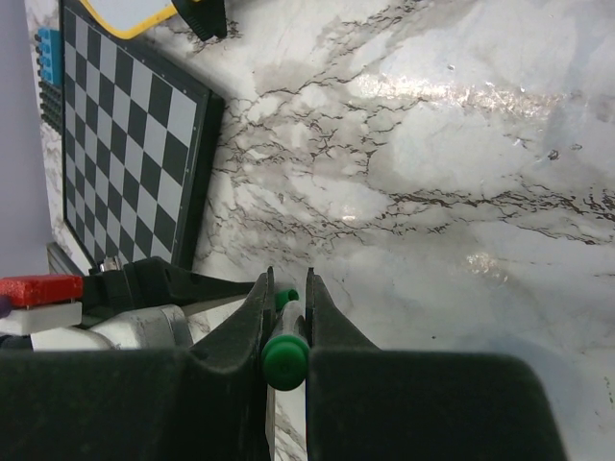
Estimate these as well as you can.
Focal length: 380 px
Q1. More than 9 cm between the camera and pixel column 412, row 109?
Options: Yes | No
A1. Yes

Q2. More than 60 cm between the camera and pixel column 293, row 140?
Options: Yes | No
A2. No

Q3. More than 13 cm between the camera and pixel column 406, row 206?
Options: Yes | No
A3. Yes

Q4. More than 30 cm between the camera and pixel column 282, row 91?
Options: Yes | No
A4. No

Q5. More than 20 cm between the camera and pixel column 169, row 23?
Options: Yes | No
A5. Yes

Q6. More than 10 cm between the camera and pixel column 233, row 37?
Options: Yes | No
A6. Yes

